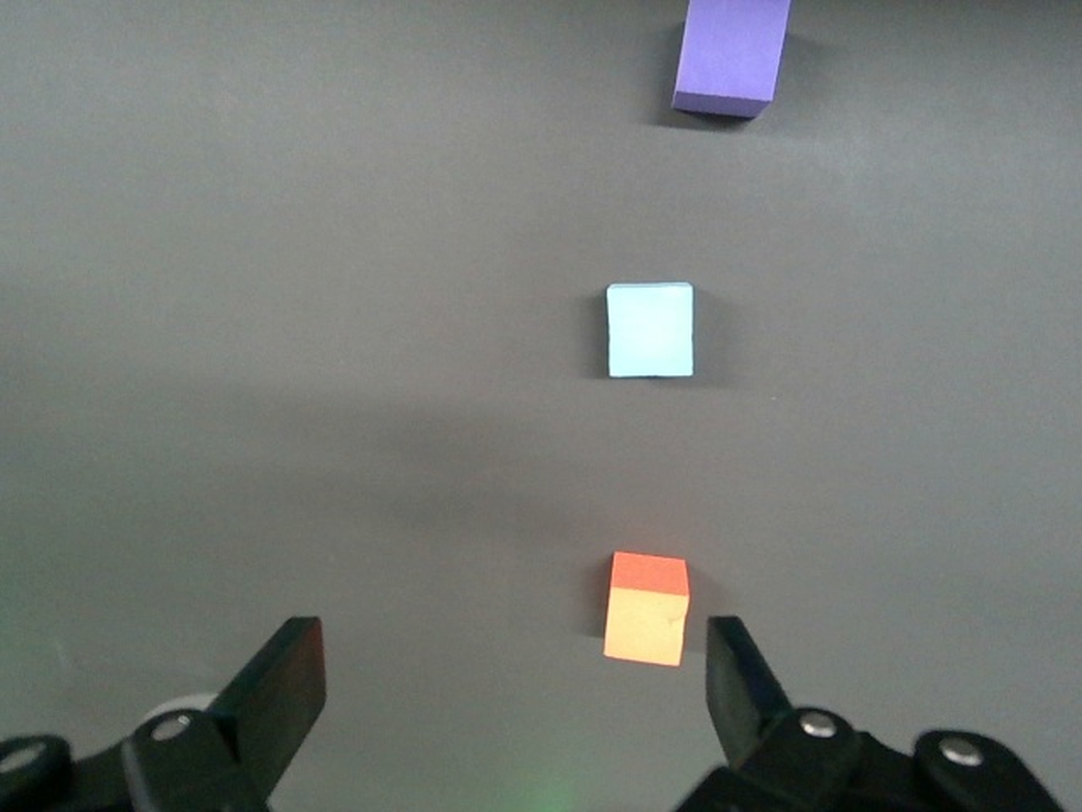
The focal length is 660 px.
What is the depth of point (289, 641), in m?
0.138
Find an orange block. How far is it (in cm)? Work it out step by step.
Location: (648, 591)
Edge pixels: (641, 660), (654, 558)
Apparent size = √((654 − 641)² + (660 − 558)²) = 103 px
Physical size ≈ 8.2 cm
Depth = focal length × physical size / apparent size = 660 × 8.2 / 103 = 52.5 cm
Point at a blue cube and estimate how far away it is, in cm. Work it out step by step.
Location: (651, 320)
Edge pixels: (650, 283), (650, 376)
Apparent size = 376 − 283 = 93 px
Physical size ≈ 6.5 cm
Depth = focal length × physical size / apparent size = 660 × 6.5 / 93 = 46.1 cm
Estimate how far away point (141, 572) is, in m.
0.639
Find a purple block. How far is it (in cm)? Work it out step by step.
Location: (731, 54)
Edge pixels: (681, 47), (778, 62)
Apparent size = √((778 − 681)² + (62 − 47)²) = 98 px
Physical size ≈ 6.1 cm
Depth = focal length × physical size / apparent size = 660 × 6.1 / 98 = 41.1 cm
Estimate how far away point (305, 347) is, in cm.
55.8
